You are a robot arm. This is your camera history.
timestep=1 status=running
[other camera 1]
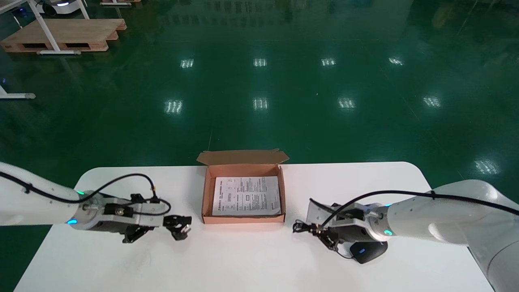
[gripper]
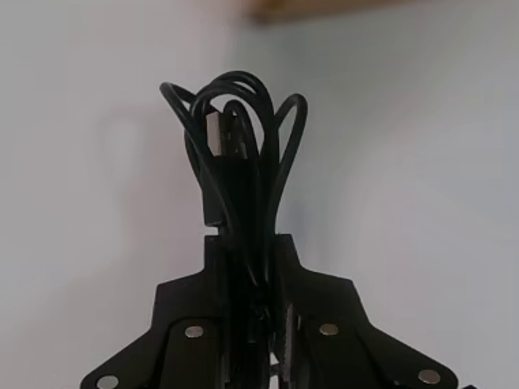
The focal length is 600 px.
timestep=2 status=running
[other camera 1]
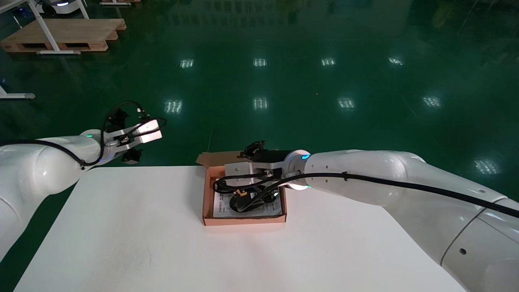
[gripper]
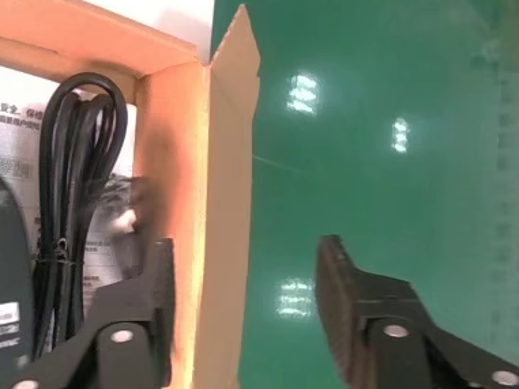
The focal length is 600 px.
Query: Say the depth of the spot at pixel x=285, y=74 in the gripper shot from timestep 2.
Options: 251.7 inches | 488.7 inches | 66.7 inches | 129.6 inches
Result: 66.7 inches
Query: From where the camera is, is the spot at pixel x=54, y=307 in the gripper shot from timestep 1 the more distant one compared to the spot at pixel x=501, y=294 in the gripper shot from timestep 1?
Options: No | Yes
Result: No
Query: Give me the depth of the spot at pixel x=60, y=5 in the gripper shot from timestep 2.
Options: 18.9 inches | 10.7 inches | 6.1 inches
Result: 10.7 inches
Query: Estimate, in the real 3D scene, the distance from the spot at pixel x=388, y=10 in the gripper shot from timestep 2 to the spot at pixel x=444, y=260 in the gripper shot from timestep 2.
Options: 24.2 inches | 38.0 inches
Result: 38.0 inches
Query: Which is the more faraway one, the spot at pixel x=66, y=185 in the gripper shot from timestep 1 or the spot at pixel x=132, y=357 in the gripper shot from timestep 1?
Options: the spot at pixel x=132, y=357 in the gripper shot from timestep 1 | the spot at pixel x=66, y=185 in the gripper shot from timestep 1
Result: the spot at pixel x=66, y=185 in the gripper shot from timestep 1
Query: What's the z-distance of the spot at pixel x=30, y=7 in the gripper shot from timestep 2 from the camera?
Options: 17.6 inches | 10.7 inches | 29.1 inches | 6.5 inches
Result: 10.7 inches
